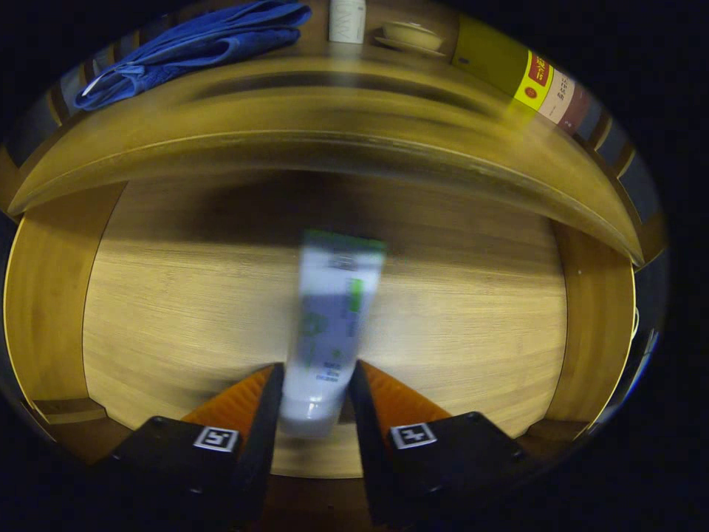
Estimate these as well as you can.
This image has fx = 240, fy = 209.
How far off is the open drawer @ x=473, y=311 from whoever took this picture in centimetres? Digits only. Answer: 16.6
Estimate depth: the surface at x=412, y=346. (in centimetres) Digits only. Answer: 15.7
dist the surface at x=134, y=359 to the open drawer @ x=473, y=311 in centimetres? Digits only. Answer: 28.1
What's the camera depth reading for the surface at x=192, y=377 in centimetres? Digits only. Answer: 13.2
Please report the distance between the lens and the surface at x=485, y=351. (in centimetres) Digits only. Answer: 16.4
